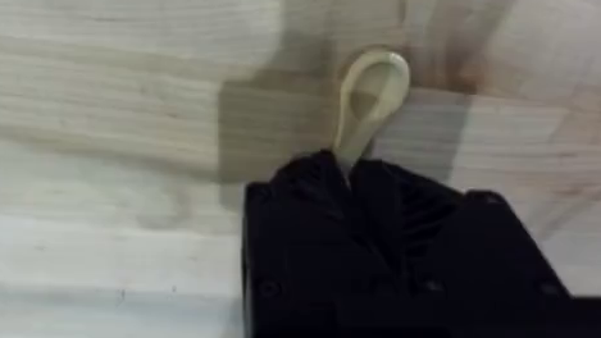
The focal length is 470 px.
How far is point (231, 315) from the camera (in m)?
0.26
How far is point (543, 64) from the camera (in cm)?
18.9
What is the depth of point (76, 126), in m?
0.20
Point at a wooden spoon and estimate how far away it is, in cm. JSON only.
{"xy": [367, 106], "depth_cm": 20.4}
